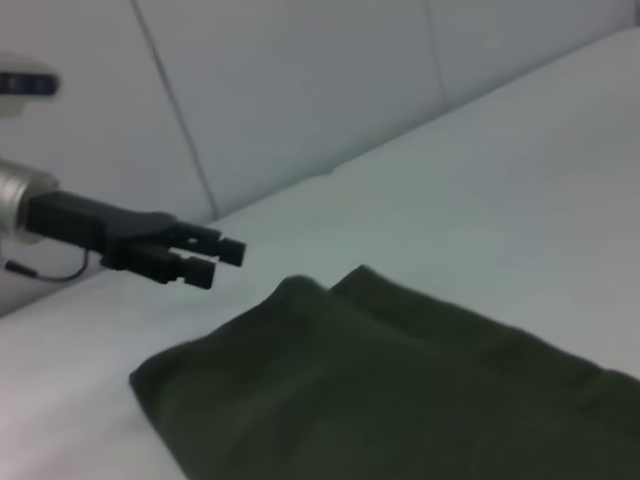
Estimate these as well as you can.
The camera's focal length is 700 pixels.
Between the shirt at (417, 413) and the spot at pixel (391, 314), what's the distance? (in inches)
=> 5.0 in.
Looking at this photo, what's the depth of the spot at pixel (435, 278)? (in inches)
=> 23.3 in.
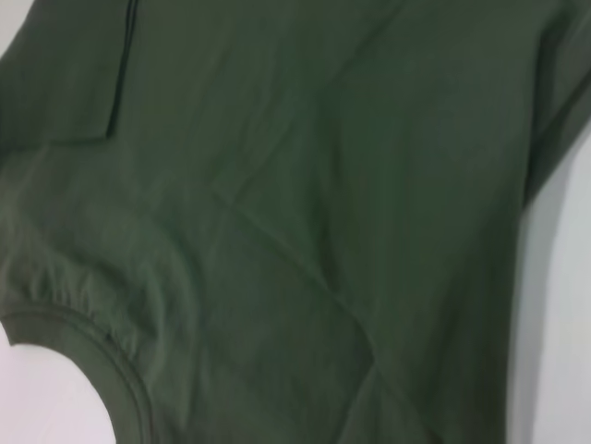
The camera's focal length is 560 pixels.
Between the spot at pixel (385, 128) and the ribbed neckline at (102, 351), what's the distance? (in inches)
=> 8.1 in.
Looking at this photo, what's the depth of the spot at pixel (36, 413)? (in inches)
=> 13.8 in.
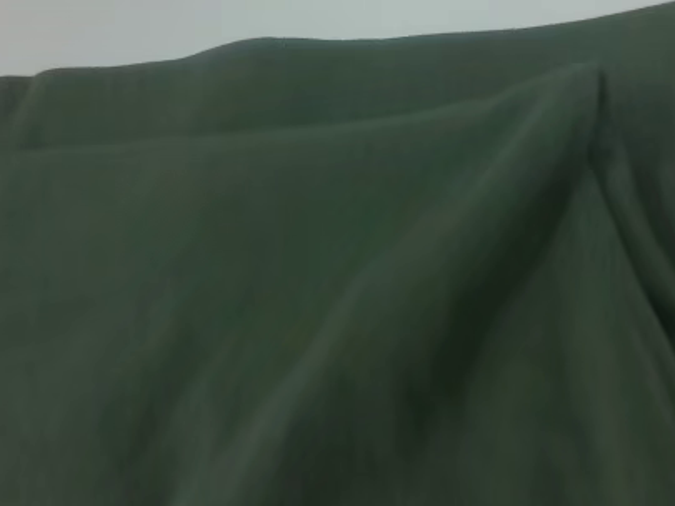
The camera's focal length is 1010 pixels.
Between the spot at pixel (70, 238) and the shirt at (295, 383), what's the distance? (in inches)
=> 4.8 in.
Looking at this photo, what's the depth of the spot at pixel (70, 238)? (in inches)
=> 13.5 in.
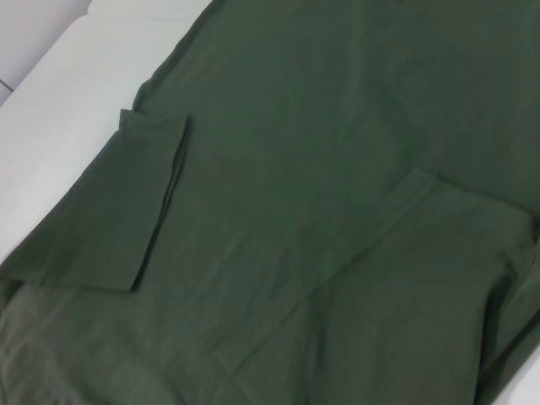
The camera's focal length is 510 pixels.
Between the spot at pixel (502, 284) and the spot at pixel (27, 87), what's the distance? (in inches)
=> 28.1 in.
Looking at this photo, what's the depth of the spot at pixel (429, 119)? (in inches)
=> 14.3 in.
